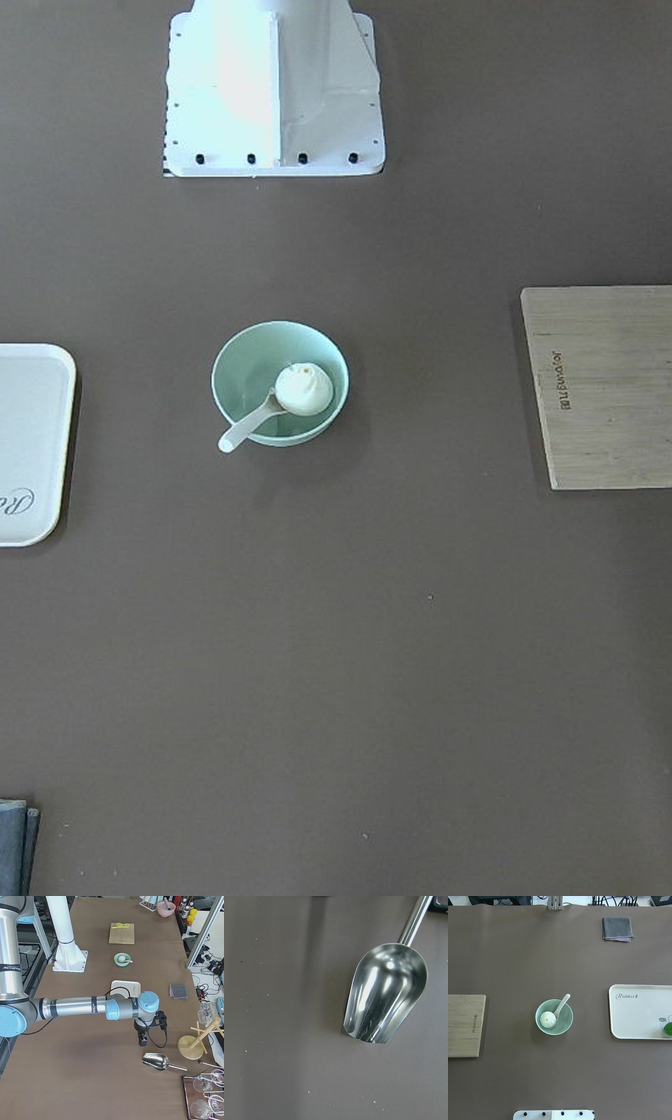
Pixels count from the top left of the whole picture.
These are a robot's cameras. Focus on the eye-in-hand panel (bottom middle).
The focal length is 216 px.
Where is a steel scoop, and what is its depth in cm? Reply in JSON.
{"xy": [386, 996], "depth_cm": 31.0}
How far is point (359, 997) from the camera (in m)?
0.311
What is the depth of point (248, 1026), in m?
0.343
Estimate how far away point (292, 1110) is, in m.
0.338
